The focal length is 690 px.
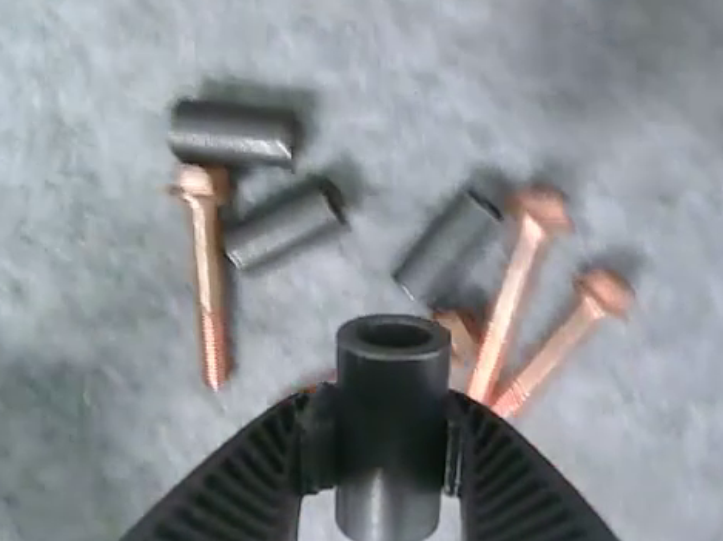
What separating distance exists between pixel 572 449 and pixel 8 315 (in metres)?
0.194

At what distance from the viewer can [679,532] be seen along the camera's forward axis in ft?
0.760

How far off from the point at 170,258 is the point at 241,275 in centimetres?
2.3

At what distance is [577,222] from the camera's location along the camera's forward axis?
209 mm

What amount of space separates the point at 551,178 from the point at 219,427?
0.140 m

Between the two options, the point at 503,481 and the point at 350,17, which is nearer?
the point at 503,481

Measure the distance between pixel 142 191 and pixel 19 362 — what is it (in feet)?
0.253

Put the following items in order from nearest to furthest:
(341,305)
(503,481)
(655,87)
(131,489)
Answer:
1. (503,481)
2. (655,87)
3. (341,305)
4. (131,489)

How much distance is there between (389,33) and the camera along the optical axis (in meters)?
0.203

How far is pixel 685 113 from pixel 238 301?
149 millimetres

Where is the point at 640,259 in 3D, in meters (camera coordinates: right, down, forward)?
(0.086, -0.003, 0.209)

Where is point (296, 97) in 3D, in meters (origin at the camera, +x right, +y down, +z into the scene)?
(-0.019, -0.051, 0.212)

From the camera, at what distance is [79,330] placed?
24.3cm

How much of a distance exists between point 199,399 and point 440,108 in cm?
12.7

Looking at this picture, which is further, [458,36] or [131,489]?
[131,489]

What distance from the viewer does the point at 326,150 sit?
0.705ft

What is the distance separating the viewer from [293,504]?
10.5 centimetres

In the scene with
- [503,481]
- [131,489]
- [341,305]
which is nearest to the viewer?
[503,481]

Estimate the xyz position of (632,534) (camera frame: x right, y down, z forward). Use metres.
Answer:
(0.095, 0.093, 0.234)

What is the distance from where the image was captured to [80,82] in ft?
0.723

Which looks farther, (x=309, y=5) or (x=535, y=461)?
(x=309, y=5)

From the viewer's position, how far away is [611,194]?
0.673 ft

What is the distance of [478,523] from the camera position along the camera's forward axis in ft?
0.312
